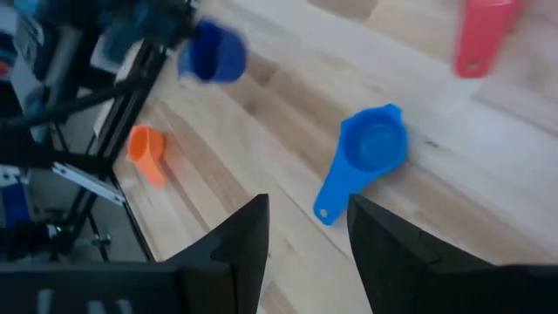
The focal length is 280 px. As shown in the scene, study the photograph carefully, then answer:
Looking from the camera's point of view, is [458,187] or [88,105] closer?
[458,187]

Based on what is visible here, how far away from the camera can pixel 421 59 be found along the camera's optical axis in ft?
0.962

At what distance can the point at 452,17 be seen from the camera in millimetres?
282

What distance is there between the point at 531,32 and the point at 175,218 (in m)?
0.521

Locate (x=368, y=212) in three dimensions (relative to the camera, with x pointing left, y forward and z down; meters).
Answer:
(-0.026, 0.087, 0.016)

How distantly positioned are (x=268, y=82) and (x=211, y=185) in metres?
0.184

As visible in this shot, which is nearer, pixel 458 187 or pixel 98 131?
pixel 458 187

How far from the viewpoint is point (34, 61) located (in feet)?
2.753

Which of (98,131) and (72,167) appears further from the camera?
(98,131)

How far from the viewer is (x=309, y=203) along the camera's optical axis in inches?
13.55

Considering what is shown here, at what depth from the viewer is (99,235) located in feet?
7.832

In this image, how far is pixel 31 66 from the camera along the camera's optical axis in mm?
848

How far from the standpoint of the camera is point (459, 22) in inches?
10.90

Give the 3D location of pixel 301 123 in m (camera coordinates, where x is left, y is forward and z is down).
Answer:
(-0.024, 0.369, -0.049)

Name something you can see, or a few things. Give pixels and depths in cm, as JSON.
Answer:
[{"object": "blue cup", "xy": [366, 157], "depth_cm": 30.6}]

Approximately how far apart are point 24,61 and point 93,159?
2.079 ft

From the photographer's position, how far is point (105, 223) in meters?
2.346

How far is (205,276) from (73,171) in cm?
68.7
